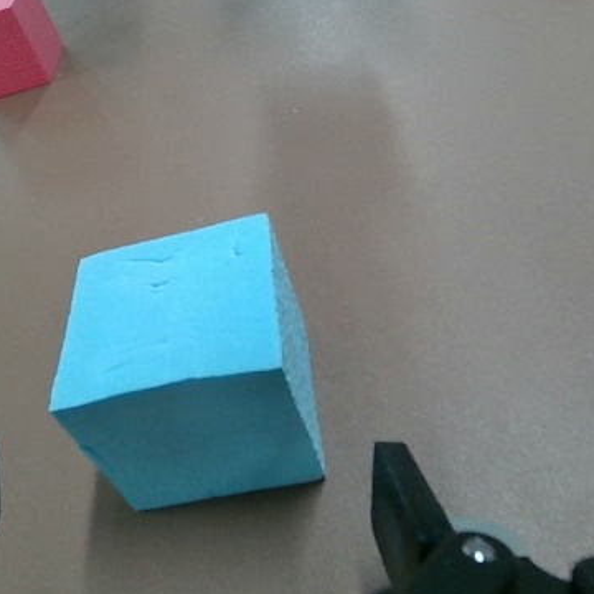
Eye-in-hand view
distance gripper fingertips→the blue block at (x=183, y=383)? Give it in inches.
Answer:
0.7 inches
